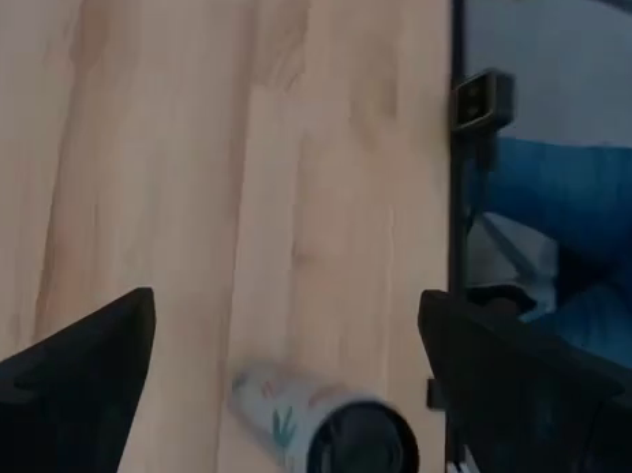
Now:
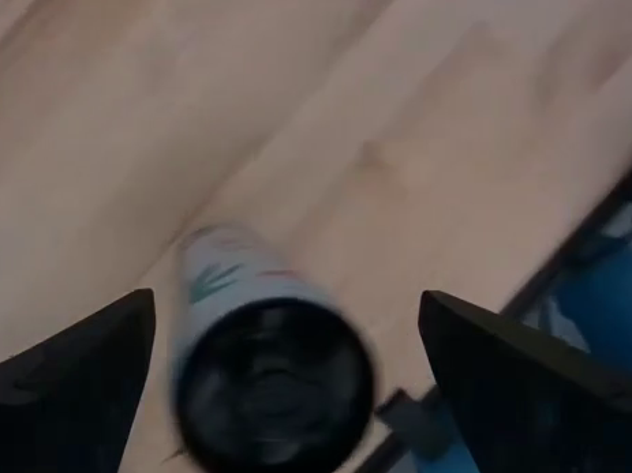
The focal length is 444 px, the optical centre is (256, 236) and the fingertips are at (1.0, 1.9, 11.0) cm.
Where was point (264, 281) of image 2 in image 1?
[315, 411]
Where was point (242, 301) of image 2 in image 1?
[311, 431]
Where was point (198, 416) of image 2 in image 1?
out of view
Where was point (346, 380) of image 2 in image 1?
[400, 452]
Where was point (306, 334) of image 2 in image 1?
[356, 426]
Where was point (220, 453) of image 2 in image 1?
out of view
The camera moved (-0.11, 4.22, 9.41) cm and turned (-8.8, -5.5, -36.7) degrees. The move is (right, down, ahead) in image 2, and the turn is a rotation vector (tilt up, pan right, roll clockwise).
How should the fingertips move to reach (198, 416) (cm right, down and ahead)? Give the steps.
In image 1: out of view, so can't triangulate
Estimated depth ≈ 11.8 cm
Right of the camera = (x - centre x) × depth / focal length = (198 - 256) × 11.8 / 444 = -1.5 cm
Down from the camera = (y - centre y) × depth / focal length = (416 - 236) × 11.8 / 444 = 4.8 cm
From the fingertips = (right, down, depth) - fingertips = (-1.5, 4.8, 11.8) - (1.0, 1.9, 11.0) = (-2.5, 2.9, 0.8) cm
Between the fingers? no
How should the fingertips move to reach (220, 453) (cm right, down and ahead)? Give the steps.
In image 1: out of view, so can't triangulate
Estimated depth ≈ 11.9 cm
Right of the camera = (x - centre x) × depth / focal length = (220 - 256) × 11.9 / 444 = -1.0 cm
Down from the camera = (y - centre y) × depth / focal length = (453 - 236) × 11.9 / 444 = 5.8 cm
From the fingertips = (right, down, depth) - fingertips = (-1.0, 5.8, 11.9) - (1.0, 1.9, 11.0) = (-2.0, 3.9, 0.9) cm
Between the fingers? no
